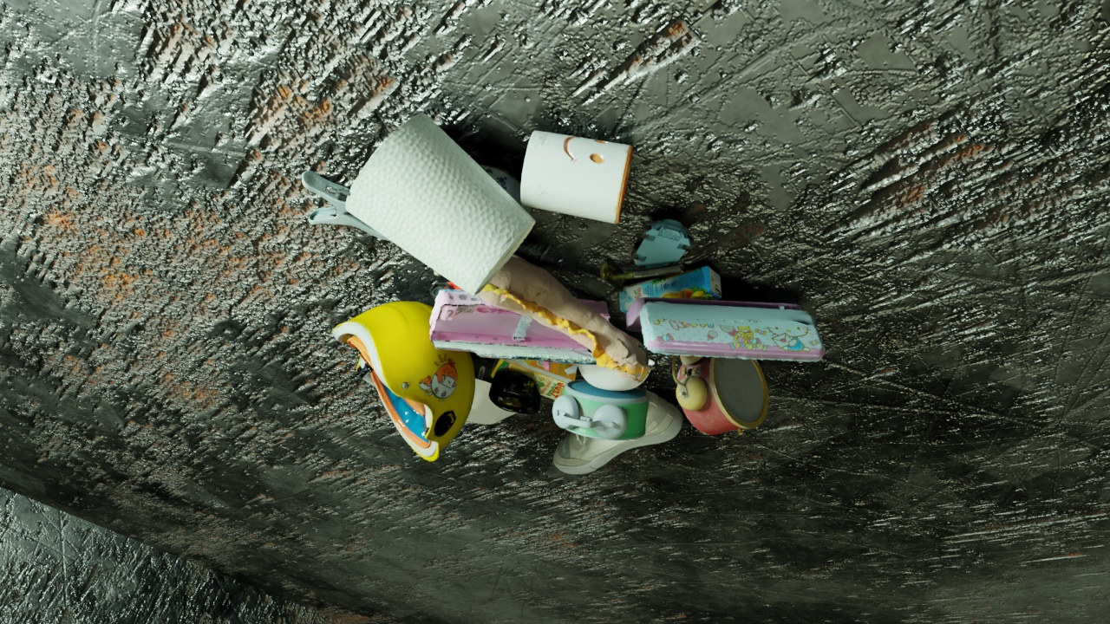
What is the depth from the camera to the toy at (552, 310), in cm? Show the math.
Edges: (488, 280), (648, 367)
Actual span across the line of sight ~ 21.7 cm
Apparent span = sqrt((648 - 488)**2 + (367 - 280)**2) = 182 px
Focal length ~ 800 px
Distance = focal length * actual span / apparent span = 800 * 21.7 / 182 = 95.4 cm
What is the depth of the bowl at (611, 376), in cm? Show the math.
Edges: (577, 366), (643, 381)
Actual span across the line of sight ~ 9.4 cm
Apparent span = sqrt((643 - 577)**2 + (381 - 366)**2) = 68 px
Distance = focal length * actual span / apparent span = 800 * 9.4 / 68 = 110.6 cm
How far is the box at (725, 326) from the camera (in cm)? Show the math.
Edges: (625, 322), (818, 332)
Actual span across the line of sight ~ 23.0 cm
Apparent span = sqrt((818 - 625)**2 + (332 - 322)**2) = 193 px
Distance = focal length * actual span / apparent span = 800 * 23.0 / 193 = 95.3 cm
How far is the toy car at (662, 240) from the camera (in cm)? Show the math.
Edges: (637, 247), (690, 246)
Actual span across the line of sight ~ 6.2 cm
Apparent span = sqrt((690 - 637)**2 + (247 - 246)**2) = 53 px
Distance = focal length * actual span / apparent span = 800 * 6.2 / 53 = 93.6 cm
